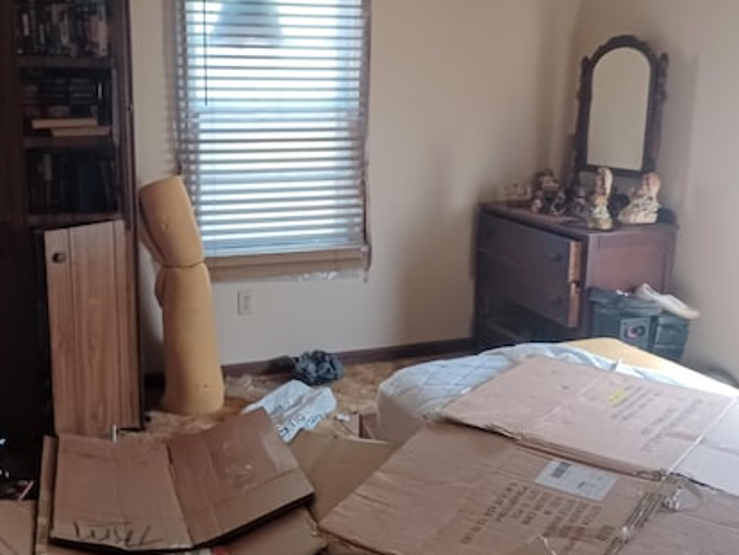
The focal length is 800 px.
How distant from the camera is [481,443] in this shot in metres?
1.49

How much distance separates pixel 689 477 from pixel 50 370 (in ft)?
7.38

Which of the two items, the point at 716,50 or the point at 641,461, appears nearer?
the point at 641,461

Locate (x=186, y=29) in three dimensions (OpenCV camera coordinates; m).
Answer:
(-0.79, -1.07, 3.38)

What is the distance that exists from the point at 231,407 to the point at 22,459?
88 cm

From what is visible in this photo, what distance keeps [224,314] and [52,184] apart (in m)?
1.05

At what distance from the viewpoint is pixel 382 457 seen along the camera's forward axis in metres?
1.59

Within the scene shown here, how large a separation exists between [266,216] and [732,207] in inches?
78.9

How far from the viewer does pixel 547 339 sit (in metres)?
3.92

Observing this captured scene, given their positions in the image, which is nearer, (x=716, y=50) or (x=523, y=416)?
(x=523, y=416)

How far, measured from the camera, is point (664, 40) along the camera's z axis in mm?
3620

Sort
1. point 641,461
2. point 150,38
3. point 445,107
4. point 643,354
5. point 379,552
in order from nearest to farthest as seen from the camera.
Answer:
point 379,552 < point 641,461 < point 643,354 < point 150,38 < point 445,107

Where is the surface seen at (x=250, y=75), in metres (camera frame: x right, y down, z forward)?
(-0.54, -0.91, 3.53)

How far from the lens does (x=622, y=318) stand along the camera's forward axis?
3.36 m

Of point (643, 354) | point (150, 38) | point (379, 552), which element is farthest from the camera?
point (150, 38)

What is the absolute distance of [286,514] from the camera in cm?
150

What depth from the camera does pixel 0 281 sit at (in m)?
2.93

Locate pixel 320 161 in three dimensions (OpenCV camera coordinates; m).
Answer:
(-0.24, -0.55, 3.76)

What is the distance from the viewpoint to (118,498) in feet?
4.91

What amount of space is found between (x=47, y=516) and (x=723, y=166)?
2990 mm

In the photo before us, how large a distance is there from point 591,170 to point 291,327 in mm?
1665

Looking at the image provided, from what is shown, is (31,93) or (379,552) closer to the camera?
(379,552)

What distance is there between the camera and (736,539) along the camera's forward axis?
1.28 metres
